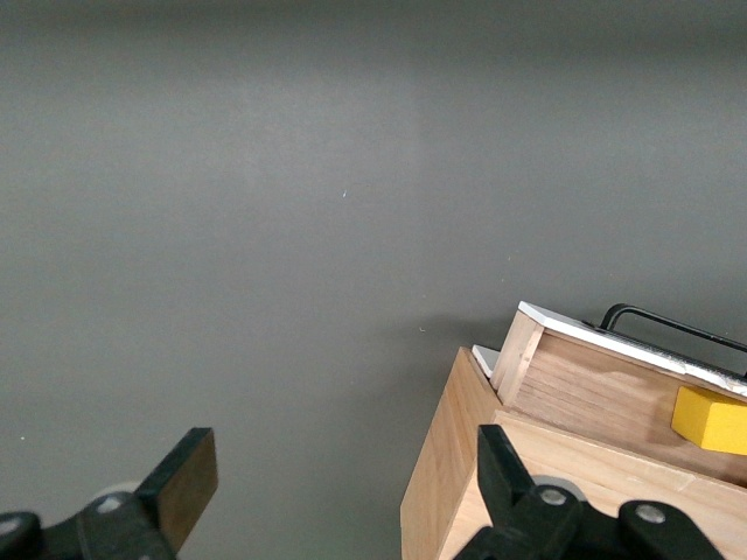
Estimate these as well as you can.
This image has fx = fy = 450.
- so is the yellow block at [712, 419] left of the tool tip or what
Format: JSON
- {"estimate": false}
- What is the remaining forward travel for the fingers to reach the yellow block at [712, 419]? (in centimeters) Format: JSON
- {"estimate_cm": 25.2}
